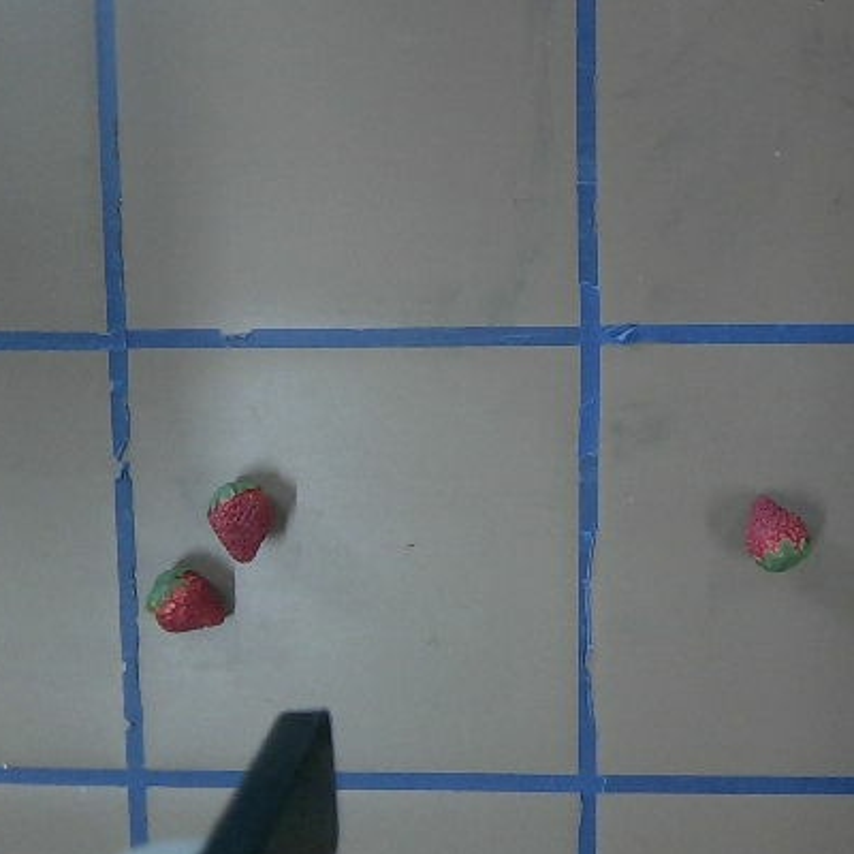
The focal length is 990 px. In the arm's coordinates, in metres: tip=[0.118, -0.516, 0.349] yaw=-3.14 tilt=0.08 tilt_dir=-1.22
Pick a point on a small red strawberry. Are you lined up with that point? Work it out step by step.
Small red strawberry: at (240, 513)
Going straight down, the gripper lands at: (604, 465)
Error right in the picture ≈ -0.180 m
Error up in the picture ≈ -0.017 m
Picture right, in the arm's axes = (cos(yaw), sin(yaw)) = (cos(-3.14), sin(-3.14)) = (-1.000, -0.002)
Picture up, in the arm's axes = (-sin(yaw), cos(yaw)) = (0.002, -1.000)
Move = error right · picture right + error up · picture up = -0.180 · (-1.000, -0.002) + (-0.017) · (0.002, -1.000) = (0.180, 0.017) m
Target = tip + move = (0.118, -0.516) + (0.180, 0.017) = (0.298, -0.499) m
Length of the move = √(0.180² + 0.017²) = 0.181 m
Lined up (within 0.02 m)? 0.181 ≥ 0.02, so no
